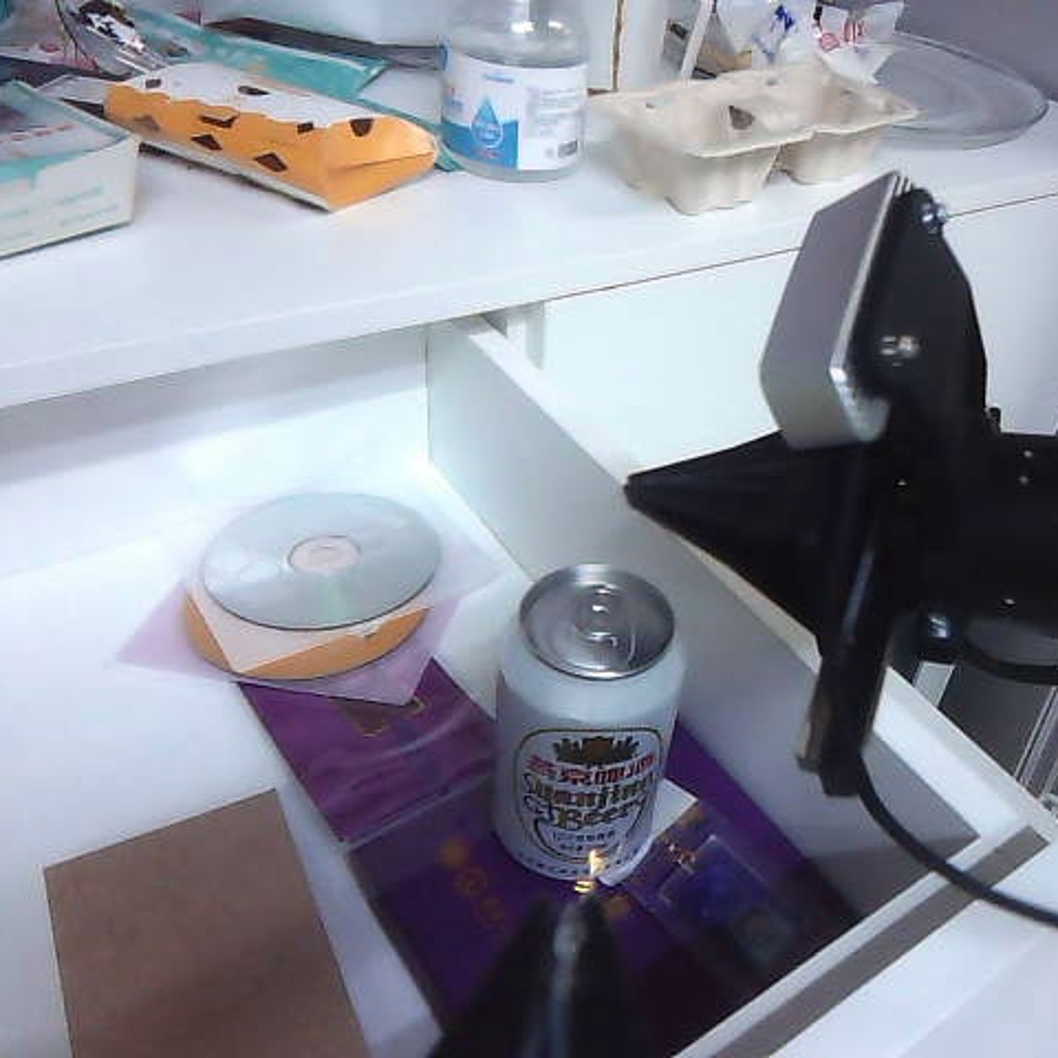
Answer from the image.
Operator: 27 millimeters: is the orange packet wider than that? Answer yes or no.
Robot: yes
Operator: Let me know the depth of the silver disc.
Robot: 540 millimeters
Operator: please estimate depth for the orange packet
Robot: 506 millimeters
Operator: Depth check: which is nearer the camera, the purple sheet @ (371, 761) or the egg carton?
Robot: the purple sheet
